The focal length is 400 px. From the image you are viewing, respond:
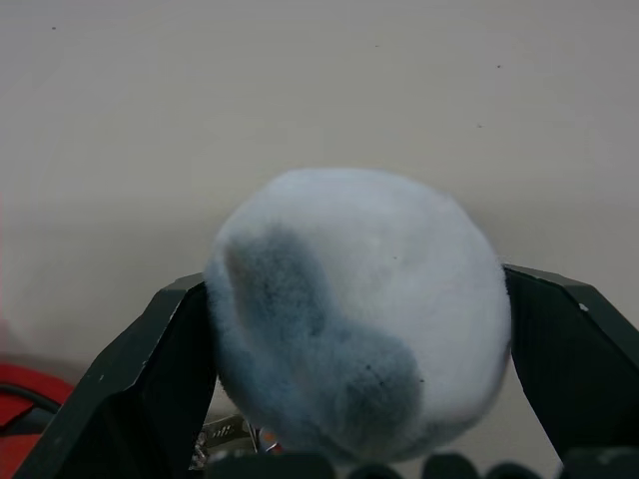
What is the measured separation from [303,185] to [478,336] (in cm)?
4.6

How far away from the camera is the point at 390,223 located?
0.074m

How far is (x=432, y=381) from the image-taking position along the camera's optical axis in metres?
0.068

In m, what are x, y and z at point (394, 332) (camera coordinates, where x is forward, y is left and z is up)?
(0.069, -0.014, -0.016)

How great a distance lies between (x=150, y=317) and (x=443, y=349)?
0.172ft

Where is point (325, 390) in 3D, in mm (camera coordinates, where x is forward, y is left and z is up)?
(65, -2, -25)

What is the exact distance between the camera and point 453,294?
75 mm

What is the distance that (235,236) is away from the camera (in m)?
0.082

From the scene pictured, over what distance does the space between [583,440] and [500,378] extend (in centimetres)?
1.7

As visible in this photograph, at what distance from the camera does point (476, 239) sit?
0.085 meters

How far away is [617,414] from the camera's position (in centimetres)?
6.1

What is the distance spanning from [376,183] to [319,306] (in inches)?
1.19

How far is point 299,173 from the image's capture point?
3.52 inches

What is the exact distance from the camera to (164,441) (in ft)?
0.207

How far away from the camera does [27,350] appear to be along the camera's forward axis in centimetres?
12.7

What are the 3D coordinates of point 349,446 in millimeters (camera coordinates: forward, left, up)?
(67, -6, -35)

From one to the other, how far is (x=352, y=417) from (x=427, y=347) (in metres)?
0.018

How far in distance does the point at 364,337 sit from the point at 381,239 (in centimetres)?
1.8
